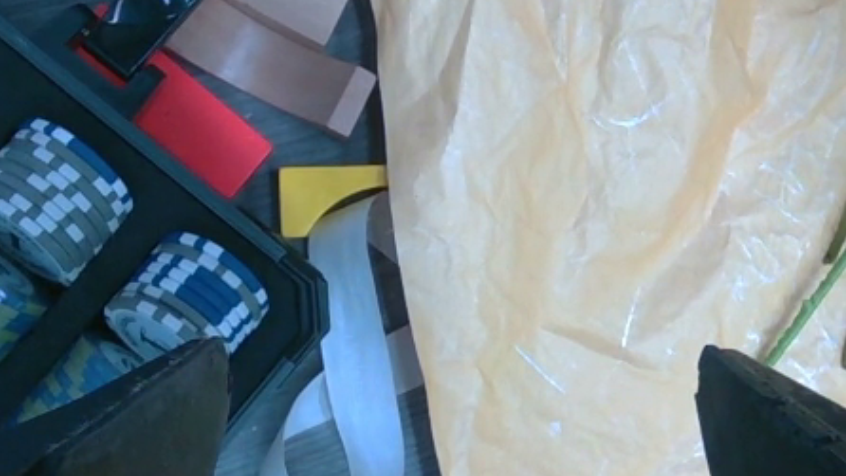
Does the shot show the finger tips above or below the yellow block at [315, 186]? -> The finger tips appear below the yellow block at [315, 186] in the shot.
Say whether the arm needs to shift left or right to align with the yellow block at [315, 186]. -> In the photo, the yellow block at [315, 186] is found to the left of the gripper.
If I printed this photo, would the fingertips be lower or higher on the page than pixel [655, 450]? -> In the photo, the fingertips appear higher than pixel [655, 450].
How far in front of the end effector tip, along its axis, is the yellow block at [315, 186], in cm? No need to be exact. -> To be level with the yellow block at [315, 186], the gripper must still advance 12 centimeters.
